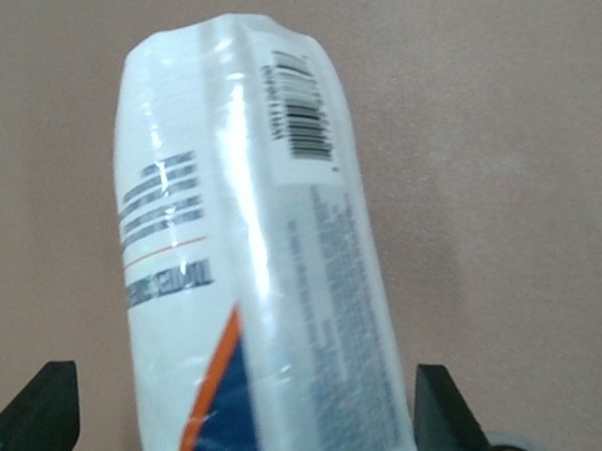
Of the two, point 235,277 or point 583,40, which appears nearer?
point 235,277

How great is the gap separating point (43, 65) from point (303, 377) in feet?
0.606

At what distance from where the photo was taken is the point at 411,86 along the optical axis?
0.699 ft

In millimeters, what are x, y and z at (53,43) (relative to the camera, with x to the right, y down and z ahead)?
(-107, -79, 238)

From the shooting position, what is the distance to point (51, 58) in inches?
9.33

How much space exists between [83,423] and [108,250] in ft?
0.207

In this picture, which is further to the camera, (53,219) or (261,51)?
(53,219)

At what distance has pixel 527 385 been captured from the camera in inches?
7.56

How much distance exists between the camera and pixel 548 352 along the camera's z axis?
0.193 meters

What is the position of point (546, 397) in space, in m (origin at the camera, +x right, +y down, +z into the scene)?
(0.079, 0.055, 0.191)

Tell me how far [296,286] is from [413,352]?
0.081 metres

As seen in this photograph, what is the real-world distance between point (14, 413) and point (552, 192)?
175mm

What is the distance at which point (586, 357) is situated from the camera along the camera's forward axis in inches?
7.52

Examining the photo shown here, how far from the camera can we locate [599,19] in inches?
8.15

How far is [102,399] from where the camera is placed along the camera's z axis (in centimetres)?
21.1

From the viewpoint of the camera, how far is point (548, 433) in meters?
0.189

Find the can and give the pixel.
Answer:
(249, 262)

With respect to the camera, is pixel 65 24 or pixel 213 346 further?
pixel 65 24
